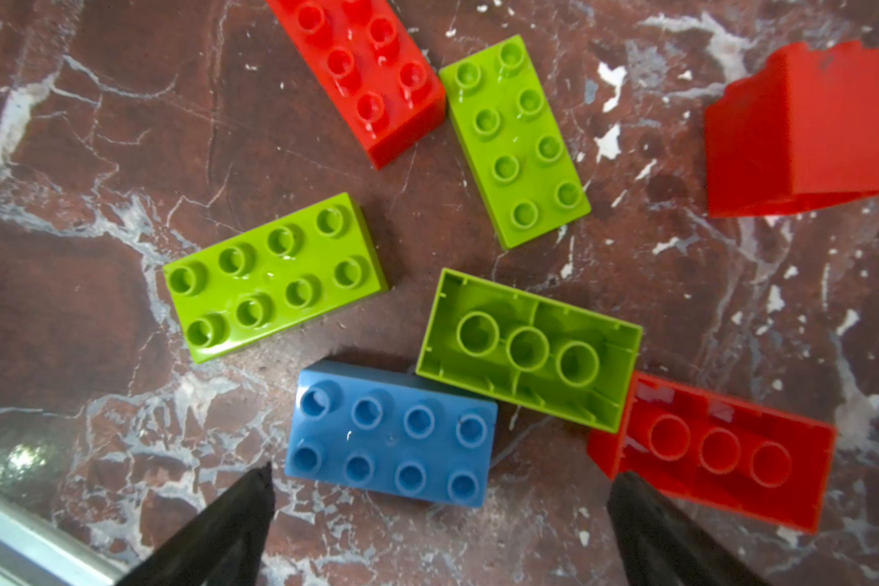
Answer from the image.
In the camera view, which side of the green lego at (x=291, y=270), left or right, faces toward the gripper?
right
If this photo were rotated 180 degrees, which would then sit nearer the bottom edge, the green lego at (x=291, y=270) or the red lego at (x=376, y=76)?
the red lego
